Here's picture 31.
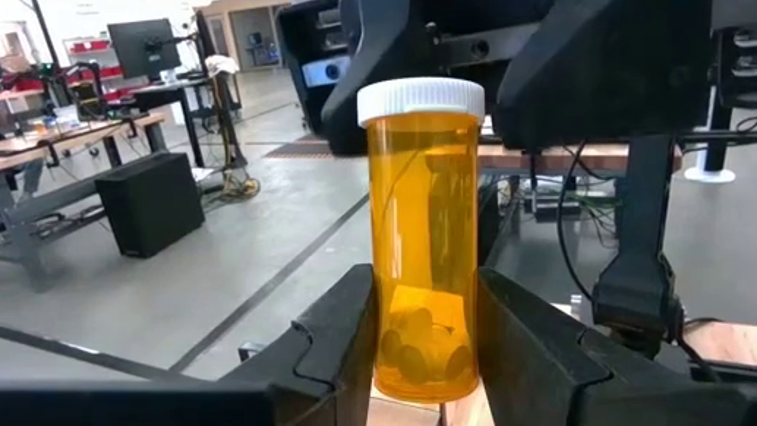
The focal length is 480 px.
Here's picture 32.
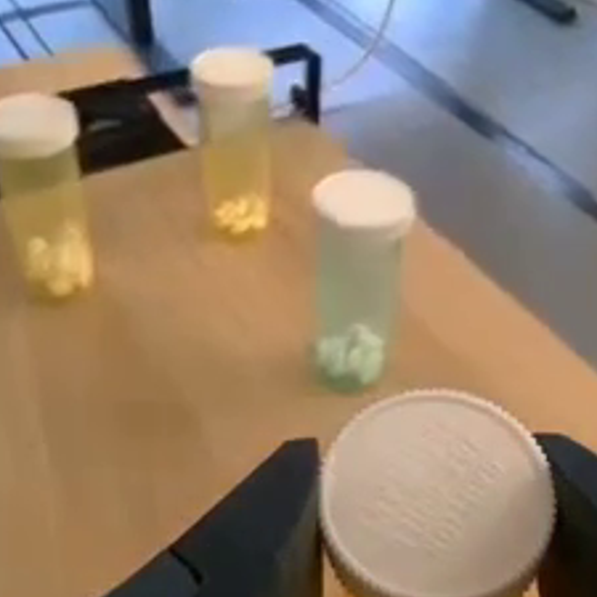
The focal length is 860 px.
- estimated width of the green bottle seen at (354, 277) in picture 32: 2.3 cm
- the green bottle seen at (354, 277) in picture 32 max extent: 6.5 cm
